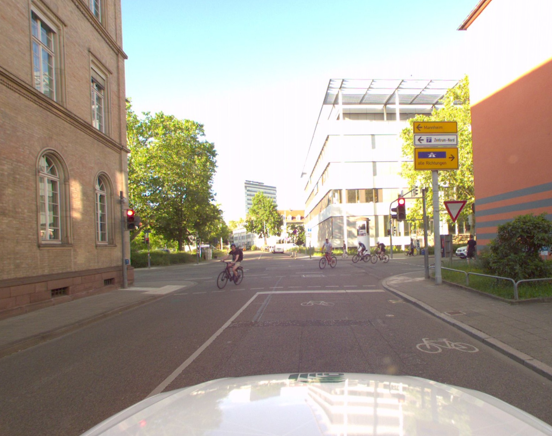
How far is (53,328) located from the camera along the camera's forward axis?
7.56 metres

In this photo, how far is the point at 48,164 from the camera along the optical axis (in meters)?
11.6

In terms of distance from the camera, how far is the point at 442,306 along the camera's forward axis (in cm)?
748

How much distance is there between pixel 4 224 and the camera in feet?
29.7

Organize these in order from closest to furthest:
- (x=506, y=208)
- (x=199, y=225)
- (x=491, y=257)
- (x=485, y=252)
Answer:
(x=491, y=257) → (x=485, y=252) → (x=506, y=208) → (x=199, y=225)

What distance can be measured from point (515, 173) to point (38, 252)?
56.0 feet

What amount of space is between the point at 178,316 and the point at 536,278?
8370mm

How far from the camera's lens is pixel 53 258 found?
10711mm

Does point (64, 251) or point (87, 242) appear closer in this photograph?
point (64, 251)

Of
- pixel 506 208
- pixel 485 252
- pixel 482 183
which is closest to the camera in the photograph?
pixel 485 252

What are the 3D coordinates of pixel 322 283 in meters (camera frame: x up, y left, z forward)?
(-2.58, -1.90, 13.11)

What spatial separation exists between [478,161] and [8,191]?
18.0m

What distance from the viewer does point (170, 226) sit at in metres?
47.9

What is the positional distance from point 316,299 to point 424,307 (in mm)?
3004

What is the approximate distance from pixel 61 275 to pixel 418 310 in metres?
10.4

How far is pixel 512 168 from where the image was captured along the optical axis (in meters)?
13.5

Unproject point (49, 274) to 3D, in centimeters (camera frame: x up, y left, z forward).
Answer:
(-166, 641, 1049)

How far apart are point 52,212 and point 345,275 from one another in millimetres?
11736

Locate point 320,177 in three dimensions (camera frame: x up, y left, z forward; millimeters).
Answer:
(6664, -8035, 57715)

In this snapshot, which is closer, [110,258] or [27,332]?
[27,332]

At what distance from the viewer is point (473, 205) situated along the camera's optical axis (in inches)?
692

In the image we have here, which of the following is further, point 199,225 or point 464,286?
point 199,225

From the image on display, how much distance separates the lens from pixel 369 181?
4693 centimetres
